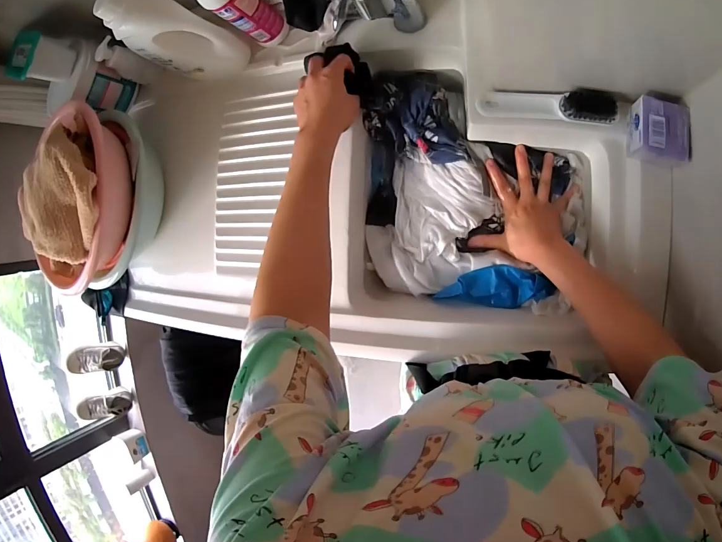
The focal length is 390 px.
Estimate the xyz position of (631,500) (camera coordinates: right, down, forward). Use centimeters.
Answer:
(15.8, 14.1, 15.9)

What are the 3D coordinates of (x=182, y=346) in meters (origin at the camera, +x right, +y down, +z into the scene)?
(-0.489, 0.202, 0.957)

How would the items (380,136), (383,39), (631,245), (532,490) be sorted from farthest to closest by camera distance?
(380,136)
(383,39)
(631,245)
(532,490)

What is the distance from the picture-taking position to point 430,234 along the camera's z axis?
1.875 ft

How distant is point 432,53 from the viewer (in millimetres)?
502

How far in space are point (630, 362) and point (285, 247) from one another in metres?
0.394

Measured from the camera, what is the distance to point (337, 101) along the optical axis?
44.4 cm

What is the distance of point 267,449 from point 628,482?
9.56 inches

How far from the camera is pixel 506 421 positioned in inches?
10.53

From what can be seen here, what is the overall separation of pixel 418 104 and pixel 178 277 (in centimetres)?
53.2

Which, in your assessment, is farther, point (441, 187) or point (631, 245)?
point (441, 187)

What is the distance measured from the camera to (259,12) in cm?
47.0

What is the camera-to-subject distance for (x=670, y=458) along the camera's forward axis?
18.3 centimetres

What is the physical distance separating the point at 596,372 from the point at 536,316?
0.123 metres

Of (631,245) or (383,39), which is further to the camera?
(383,39)

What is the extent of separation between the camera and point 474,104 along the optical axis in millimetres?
460

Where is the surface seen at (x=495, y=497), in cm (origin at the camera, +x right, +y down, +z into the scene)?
(7.9, 14.1, 19.8)

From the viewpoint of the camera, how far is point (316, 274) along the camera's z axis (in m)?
0.398

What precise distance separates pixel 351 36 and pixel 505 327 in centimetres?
49.7

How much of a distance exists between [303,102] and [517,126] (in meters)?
0.287

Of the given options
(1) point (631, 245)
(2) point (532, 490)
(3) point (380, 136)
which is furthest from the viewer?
(3) point (380, 136)

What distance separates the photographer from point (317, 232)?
41.0 cm

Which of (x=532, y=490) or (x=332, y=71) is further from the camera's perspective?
(x=332, y=71)
